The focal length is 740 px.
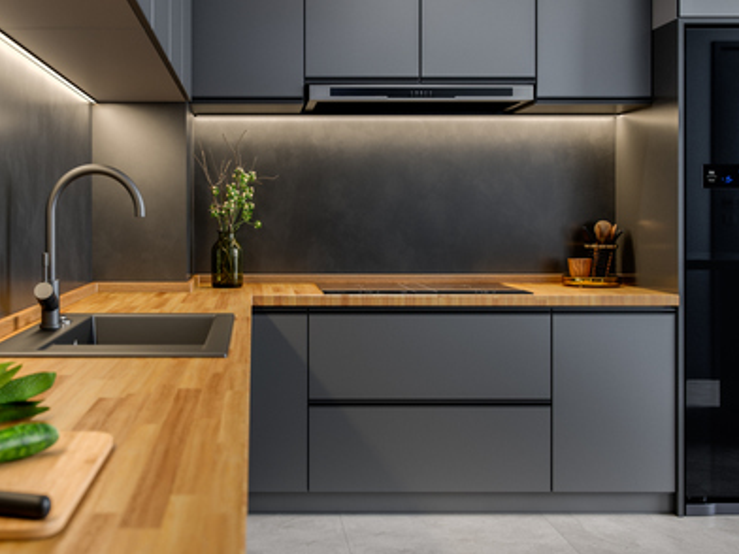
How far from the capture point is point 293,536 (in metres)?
2.73

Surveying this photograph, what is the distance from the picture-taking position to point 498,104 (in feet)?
10.8

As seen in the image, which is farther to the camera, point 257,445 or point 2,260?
point 257,445

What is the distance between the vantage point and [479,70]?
315 cm

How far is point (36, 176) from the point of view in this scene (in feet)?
7.45

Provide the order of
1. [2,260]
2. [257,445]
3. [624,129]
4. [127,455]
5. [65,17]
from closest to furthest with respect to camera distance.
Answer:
[127,455], [65,17], [2,260], [257,445], [624,129]

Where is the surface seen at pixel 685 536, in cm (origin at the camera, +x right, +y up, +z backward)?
(111, -92, -295)

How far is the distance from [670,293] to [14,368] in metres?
2.58

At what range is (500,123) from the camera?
3566 mm

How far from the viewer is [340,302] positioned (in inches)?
113

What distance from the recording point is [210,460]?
0.99 m

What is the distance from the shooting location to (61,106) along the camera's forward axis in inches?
100

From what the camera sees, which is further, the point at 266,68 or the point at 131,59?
the point at 266,68

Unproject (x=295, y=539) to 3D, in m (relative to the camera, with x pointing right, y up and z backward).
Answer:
(-0.27, -0.93, -2.70)

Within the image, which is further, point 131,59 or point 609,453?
point 609,453

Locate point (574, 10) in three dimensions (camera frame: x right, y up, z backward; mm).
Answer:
(832, 1109, -3183)

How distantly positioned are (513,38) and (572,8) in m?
0.27

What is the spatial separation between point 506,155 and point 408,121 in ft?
1.58

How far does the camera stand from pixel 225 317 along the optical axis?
2218mm

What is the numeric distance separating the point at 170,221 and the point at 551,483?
1834 mm

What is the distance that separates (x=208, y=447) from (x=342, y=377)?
1.87 m

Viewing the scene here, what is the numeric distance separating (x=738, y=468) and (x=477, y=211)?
1.43m

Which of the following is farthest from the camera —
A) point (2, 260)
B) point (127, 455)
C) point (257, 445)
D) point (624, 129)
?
point (624, 129)
